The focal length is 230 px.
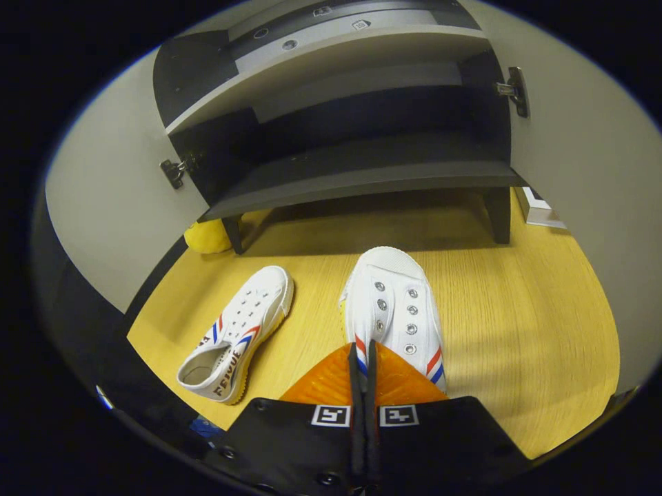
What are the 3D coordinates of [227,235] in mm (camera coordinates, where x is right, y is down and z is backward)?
(-199, -27, -389)

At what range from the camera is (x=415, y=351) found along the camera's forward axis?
123 millimetres

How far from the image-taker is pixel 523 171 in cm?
13.2

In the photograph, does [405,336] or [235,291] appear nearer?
[405,336]

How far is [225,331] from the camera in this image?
0.719ft

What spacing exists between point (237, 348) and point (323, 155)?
0.35m

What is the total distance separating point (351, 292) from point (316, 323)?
10.8 centimetres

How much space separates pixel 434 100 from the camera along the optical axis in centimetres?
29.2

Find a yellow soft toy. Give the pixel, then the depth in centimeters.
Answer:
[209, 236], 39.6 centimeters

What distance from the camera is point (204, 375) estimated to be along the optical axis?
0.18 m

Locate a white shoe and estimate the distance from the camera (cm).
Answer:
(392, 303), 14.7 cm

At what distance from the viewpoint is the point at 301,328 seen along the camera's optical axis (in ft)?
0.78

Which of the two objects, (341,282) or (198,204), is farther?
(198,204)

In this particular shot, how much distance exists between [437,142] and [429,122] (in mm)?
117

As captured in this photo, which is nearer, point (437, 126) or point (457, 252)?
point (457, 252)

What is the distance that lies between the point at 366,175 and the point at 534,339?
27.3cm

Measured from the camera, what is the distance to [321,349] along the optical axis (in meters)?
0.21

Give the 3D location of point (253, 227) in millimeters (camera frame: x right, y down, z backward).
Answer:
(-176, -52, -473)

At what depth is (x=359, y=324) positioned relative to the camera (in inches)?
5.20
